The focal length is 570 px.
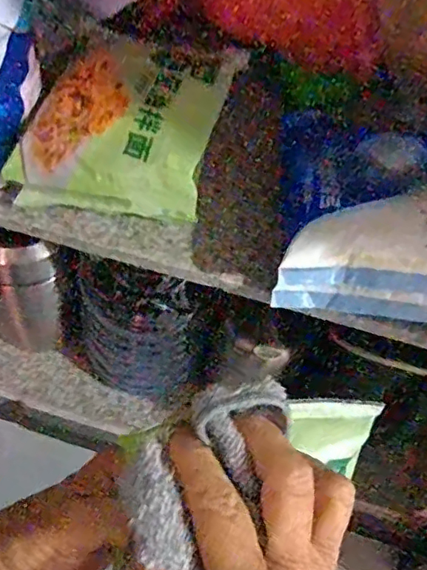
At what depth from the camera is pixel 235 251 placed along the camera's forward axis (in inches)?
17.26

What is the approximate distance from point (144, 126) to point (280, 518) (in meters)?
0.279

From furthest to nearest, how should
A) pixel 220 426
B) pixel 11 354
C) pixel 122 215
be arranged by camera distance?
1. pixel 11 354
2. pixel 122 215
3. pixel 220 426

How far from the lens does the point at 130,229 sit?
0.432 metres

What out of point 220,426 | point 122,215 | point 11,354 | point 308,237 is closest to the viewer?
point 220,426

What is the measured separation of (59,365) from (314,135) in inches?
17.96

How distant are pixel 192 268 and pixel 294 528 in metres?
0.241

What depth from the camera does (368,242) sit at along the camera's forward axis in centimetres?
38.2

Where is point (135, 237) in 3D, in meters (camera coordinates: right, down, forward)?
(-0.059, -0.033, 0.431)

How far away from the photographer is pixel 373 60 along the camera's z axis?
465 mm

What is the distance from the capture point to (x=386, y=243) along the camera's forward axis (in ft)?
1.256

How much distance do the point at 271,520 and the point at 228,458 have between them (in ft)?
0.097

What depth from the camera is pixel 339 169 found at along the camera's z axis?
18.33 inches

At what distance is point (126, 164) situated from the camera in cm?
38.7

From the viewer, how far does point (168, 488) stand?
0.686ft

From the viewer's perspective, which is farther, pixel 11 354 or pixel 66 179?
pixel 11 354

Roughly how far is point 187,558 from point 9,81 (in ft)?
1.088

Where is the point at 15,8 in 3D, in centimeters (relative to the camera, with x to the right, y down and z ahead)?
(-12.2, -16.6, 36.7)

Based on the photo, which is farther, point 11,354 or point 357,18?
point 11,354

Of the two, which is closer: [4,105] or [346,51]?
[4,105]

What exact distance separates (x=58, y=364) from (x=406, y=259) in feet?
1.681

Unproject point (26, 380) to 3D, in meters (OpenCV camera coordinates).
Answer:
(-0.254, 0.128, 0.735)

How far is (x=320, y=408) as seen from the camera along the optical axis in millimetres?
273
